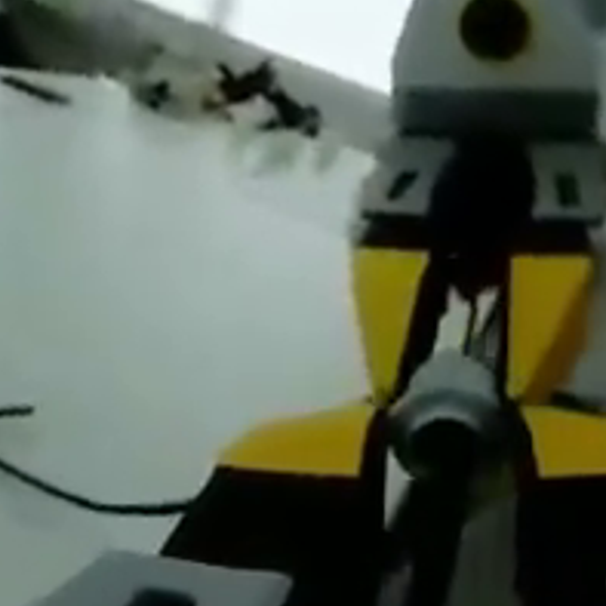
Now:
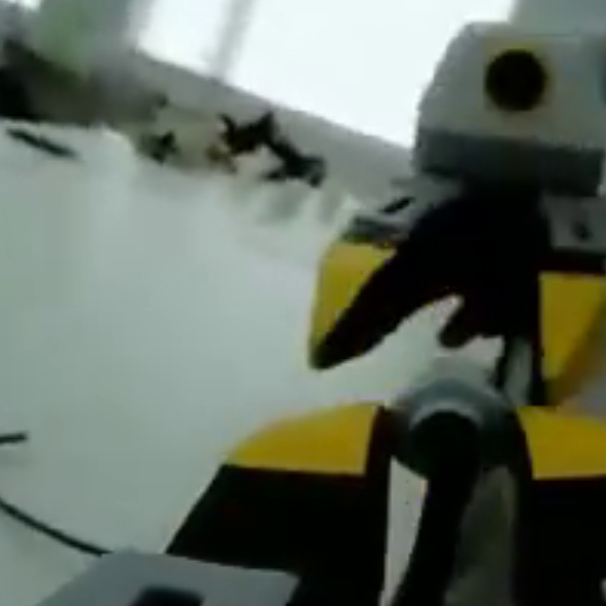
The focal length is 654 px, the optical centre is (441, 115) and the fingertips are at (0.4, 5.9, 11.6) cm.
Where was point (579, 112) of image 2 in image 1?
[565, 56]
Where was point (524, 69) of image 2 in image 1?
[503, 13]
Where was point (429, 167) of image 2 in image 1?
[408, 127]
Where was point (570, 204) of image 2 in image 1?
[559, 155]
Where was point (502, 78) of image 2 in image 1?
[479, 25]
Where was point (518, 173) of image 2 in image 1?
[503, 124]
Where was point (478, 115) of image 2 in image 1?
[456, 65]
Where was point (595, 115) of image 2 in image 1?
[594, 56]
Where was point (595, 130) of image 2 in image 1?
[593, 72]
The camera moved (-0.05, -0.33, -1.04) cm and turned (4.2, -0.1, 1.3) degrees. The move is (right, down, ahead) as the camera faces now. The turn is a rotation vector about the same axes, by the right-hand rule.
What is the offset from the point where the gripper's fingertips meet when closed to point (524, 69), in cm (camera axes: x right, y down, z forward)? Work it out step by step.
Same point in image 1: (503, 13)
Lens distortion: too large to triangulate
Depth by eye ≈ 25.1 cm
Right of the camera = (x - centre x) · depth / focal length = (524 - 441) · 25.1 / 654 = 3.2 cm
Down from the camera = (y - centre y) · depth / focal length = (69 - 115) · 25.1 / 654 = -1.8 cm
From the fingertips = (right, down, depth) - fingertips = (3.2, -1.8, 25.1) - (0.4, 5.9, 11.6) = (2.8, -7.7, 13.5) cm
Between the fingers? no
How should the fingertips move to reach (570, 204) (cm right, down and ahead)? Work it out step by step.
Same point in image 1: (559, 155)
Lens distortion: small
Without the rotation = (559, 155) rotated by (-4.2, 0.1, -1.3) degrees = (562, 201)
Parallax in x = 562 - 570 = -8 px, too small to triangulate
Depth by eye ≈ 23.9 cm
Right of the camera = (x - centre x) · depth / focal length = (570 - 441) · 23.9 / 654 = 4.7 cm
Down from the camera = (y - centre y) · depth / focal length = (204 - 115) · 23.9 / 654 = 3.3 cm
From the fingertips = (right, down, depth) - fingertips = (4.7, 3.3, 23.9) - (0.4, 5.9, 11.6) = (4.3, -2.6, 12.3) cm
Between the fingers? no
